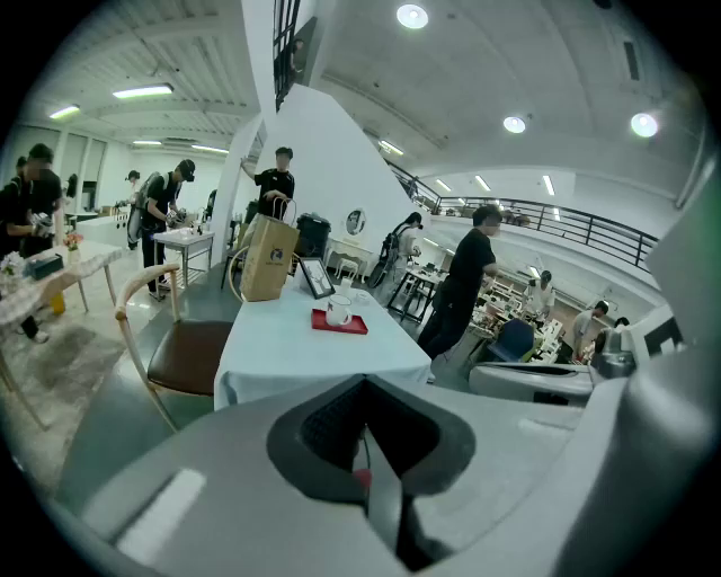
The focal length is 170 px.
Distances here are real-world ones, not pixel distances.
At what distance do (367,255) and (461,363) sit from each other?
2.666m

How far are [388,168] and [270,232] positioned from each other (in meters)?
3.907

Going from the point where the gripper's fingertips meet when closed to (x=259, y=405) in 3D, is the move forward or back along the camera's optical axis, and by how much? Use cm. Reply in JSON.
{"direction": "back", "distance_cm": 4.8}

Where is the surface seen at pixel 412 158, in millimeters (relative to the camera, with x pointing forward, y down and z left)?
(4088, -3842, -1461)

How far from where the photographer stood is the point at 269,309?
0.526 meters

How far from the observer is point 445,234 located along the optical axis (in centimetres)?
475.5

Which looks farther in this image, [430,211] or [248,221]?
[430,211]

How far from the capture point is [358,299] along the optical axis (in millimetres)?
839

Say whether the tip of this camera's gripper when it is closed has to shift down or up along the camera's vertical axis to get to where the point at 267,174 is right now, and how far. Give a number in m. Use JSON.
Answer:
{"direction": "up", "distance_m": 1.645}

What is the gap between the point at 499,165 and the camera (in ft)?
8.628

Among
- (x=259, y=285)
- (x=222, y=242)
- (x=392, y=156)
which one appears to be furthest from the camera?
(x=392, y=156)

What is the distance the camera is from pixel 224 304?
1474 millimetres

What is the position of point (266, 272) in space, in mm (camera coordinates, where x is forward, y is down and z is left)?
(511, -62, 312)

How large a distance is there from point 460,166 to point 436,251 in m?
2.589

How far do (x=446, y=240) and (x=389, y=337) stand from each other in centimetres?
511.9

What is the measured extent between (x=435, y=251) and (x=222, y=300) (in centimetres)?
546.5

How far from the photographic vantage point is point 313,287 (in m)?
0.721

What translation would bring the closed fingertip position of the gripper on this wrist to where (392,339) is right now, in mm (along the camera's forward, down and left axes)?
(505, 128, -105)

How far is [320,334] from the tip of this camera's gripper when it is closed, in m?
0.427

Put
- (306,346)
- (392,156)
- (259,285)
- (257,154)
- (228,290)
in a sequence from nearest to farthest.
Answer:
(306,346)
(259,285)
(228,290)
(257,154)
(392,156)

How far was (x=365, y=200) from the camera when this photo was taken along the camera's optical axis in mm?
3377

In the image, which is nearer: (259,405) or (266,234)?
(259,405)

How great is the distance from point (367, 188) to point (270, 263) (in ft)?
11.515

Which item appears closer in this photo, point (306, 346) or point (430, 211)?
point (306, 346)

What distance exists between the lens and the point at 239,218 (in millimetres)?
2541

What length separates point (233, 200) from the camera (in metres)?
2.015

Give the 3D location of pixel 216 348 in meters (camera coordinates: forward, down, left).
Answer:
(0.566, 0.241, 0.607)
